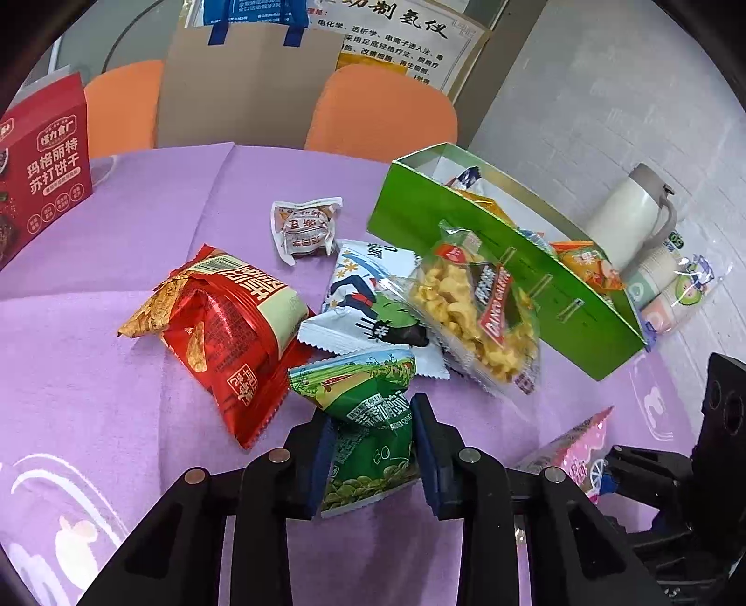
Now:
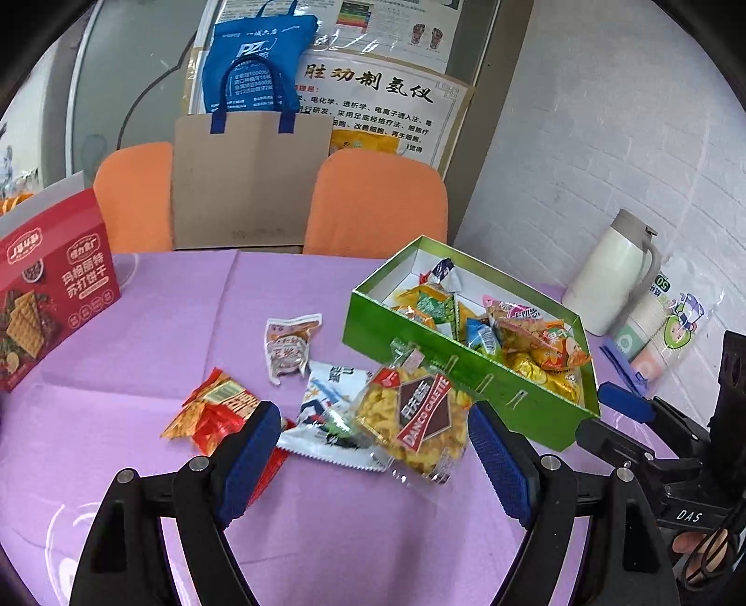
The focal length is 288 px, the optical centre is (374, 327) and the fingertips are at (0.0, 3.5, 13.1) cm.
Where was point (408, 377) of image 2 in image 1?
[472, 258]
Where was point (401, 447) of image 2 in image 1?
[478, 340]
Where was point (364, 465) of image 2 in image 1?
[426, 371]
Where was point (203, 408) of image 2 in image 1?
[186, 281]
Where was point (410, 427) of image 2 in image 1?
[488, 314]
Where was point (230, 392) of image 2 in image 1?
[227, 265]
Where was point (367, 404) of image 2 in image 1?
[427, 283]
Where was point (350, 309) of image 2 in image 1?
[386, 185]
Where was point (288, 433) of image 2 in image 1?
[315, 322]
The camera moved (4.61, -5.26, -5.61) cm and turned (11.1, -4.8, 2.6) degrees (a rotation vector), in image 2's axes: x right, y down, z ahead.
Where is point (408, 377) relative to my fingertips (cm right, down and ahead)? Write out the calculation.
Same point in image 1: (472, 258)
Lens distortion: small
Without the rotation = (472, 258) rotated by (-11.1, 4.8, -2.6) degrees = (495, 309)
Disparity in x = 495 - 408 = 87 px
Pixels from centre = 495 - 374 = 121 px
Depth = (focal length * move right - pixels from centre * move ahead) / disparity = (288 * 4.61 - 121 * (-5.61)) / 87 = (1327.68 - (-678.81)) / 87 = 2006.49 / 87 = 23.1 cm
Right of the camera = (x - centre x) * depth / focal length = (408 - 374) * 23.1 / 288 = 2.7 cm
Down from the camera = (y - centre y) * depth / focal length = (377 - 327) * 23.1 / 288 = 4.0 cm
From the fingertips = (right, down, depth) - fingertips = (2.7, 4.0, 23.1) - (0.0, 3.5, 13.1) = (2.7, 0.5, 10.0) cm
Between the fingers? no
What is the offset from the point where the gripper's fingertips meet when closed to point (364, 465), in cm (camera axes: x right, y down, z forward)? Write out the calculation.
Same point in image 1: (426, 371)
Lens distortion: small
Without the rotation = (426, 371) rotated by (-11.1, 4.8, -2.6) degrees = (458, 429)
Disparity in x = 458 - 364 = 94 px
Pixels from centre = 458 - 374 = 84 px
Depth = (focal length * move right - pixels from centre * move ahead) / disparity = (288 * 4.61 - 84 * (-5.61)) / 94 = (1327.68 - (-471.24)) / 94 = 1798.92 / 94 = 19.1 cm
Right of the camera: about -0.7 cm
Down from the camera: about 10.0 cm
From the fingertips = (right, down, depth) - fingertips = (-0.7, 10.0, 19.1) - (0.0, 3.5, 13.1) = (-0.7, 6.5, 6.0) cm
Between the fingers? no
